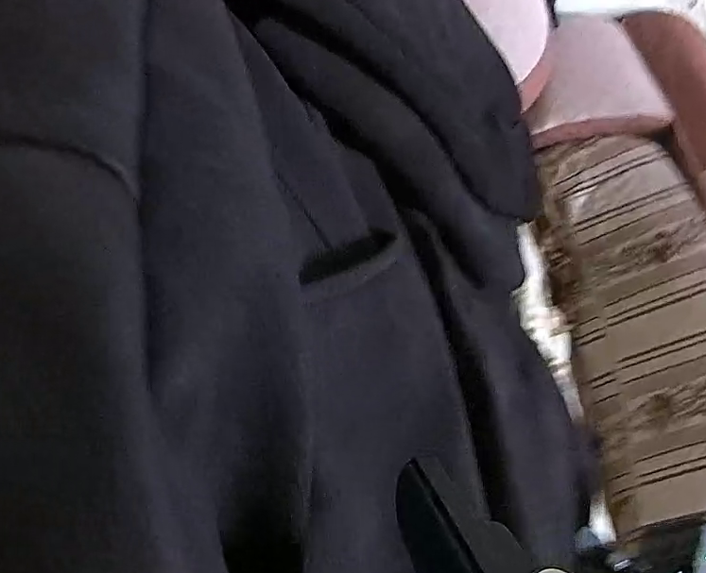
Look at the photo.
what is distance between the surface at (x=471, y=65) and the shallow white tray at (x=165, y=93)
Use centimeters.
This photo doesn't show any shallow white tray.
